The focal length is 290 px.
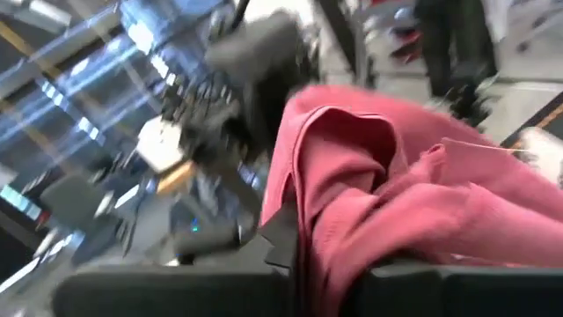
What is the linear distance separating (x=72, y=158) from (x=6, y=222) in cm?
101.0

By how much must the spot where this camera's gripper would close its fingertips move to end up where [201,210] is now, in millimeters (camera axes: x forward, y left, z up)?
(1893, 595, -330)

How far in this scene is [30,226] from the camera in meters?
2.893

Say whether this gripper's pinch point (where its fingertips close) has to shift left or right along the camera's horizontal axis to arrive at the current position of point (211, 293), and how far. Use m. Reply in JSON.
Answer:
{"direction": "left", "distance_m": 0.019}

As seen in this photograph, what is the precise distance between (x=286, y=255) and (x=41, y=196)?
3.350m

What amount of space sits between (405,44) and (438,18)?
2.966 meters

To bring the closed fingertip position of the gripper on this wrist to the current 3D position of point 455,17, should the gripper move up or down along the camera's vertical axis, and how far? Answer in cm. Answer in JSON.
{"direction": "up", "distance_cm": 34.0}

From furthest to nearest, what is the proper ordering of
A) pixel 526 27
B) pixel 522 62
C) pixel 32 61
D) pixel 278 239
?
pixel 32 61 > pixel 526 27 > pixel 522 62 > pixel 278 239

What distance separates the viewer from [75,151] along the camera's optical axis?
3566 millimetres

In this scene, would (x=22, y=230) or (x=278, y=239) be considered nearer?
(x=278, y=239)

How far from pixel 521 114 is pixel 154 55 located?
147.04 inches

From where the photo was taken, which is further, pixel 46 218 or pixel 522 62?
pixel 46 218

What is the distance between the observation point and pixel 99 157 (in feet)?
12.012

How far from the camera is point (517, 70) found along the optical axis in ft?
6.822

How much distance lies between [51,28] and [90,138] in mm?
1268

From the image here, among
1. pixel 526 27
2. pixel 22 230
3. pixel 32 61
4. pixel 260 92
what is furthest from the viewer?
pixel 32 61

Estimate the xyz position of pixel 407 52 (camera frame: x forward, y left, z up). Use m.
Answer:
(3.165, -1.381, 1.215)

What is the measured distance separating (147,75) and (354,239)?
4.065 m

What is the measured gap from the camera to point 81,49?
3317 millimetres

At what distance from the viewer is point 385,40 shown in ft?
11.460

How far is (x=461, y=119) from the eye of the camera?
2.473 feet

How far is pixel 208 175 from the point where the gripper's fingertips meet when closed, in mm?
475

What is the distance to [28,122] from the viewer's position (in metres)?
3.349

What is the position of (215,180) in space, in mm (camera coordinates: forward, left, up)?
(569, 136, -38)

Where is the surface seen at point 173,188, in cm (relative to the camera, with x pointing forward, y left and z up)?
(179.2, 69.6, -17.4)

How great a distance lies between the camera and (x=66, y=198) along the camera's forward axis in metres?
2.591

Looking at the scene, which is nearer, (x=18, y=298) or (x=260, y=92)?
(x=260, y=92)
